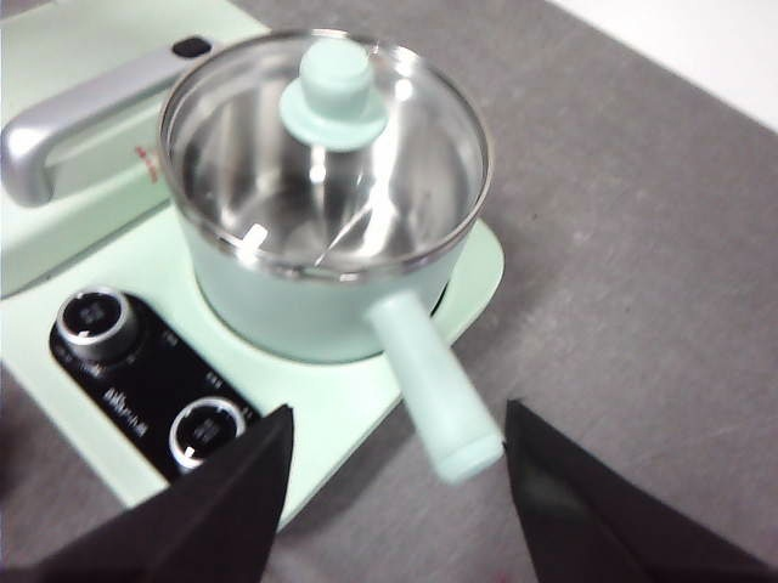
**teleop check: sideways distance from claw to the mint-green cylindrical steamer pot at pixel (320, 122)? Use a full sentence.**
The left/right displacement of the mint-green cylindrical steamer pot relative to the tool tip is 34 mm to the left.

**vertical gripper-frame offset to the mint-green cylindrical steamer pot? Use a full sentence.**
In the wrist view, the vertical jog that puts the tool tip in line with the mint-green cylindrical steamer pot is 54 mm up.

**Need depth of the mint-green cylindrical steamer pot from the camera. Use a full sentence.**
From the viewpoint of this photo, the mint-green cylindrical steamer pot is 235 mm away.

